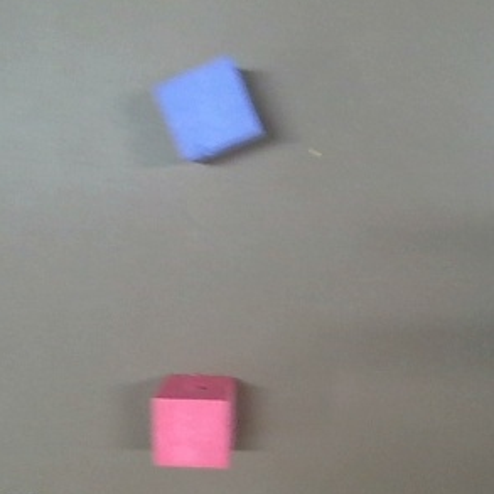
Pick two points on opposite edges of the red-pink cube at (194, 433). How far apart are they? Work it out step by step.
True size ≈ 7.8 cm
Edge pixels: (194, 375), (194, 467)
Size in pixels = 467 − 375 = 92 px
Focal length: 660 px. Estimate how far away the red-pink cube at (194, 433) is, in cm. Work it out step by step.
Depth = focal length × true size ÷ size in pixels = 660 × 7.8 ÷ 92 = 56.0 cm
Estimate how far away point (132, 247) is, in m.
0.559
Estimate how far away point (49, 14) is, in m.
0.524
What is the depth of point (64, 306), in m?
0.570
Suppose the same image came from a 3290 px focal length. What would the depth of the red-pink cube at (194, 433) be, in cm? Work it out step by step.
Depth = focal length × true size ÷ size in pixels = 3290 × 7.8 ÷ 92 = 278.9 cm
